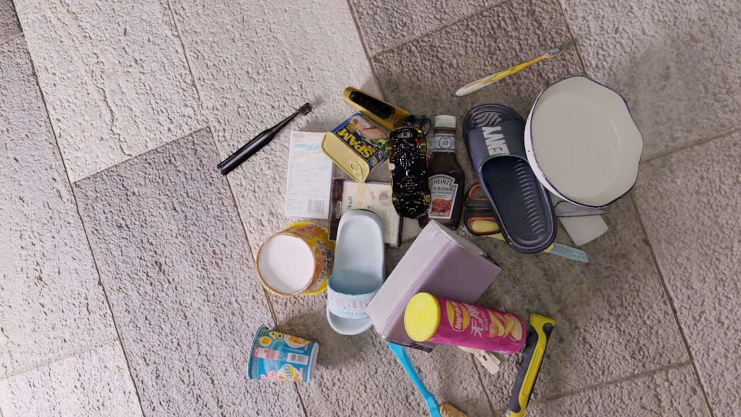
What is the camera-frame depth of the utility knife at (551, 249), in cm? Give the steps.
Opposite edges: (468, 224), (586, 254)
True size across the view ~ 20.6 cm
Size in the image = sqrt((586 - 468)**2 + (254 - 224)**2) = 122 px
Focal length ~ 530 px
Depth = focal length * true size / size in the image = 530 * 20.6 / 122 = 89.5 cm
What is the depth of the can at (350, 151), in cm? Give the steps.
Opposite edges: (326, 132), (368, 175)
True size across the view ~ 10.4 cm
Size in the image = sqrt((368 - 326)**2 + (175 - 132)**2) = 60 px
Depth = focal length * true size / size in the image = 530 * 10.4 / 60 = 91.9 cm
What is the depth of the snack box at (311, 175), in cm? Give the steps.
Opposite edges: (313, 132), (306, 217)
True size across the view ~ 15.6 cm
Size in the image = sqrt((313 - 306)**2 + (217 - 132)**2) = 85 px
Depth = focal length * true size / size in the image = 530 * 15.6 / 85 = 97.3 cm
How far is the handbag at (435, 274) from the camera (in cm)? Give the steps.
Opposite edges: (470, 240), (385, 340)
True size across the view ~ 21.7 cm
Size in the image = sqrt((470 - 385)**2 + (340 - 240)**2) = 131 px
Depth = focal length * true size / size in the image = 530 * 21.7 / 131 = 87.8 cm
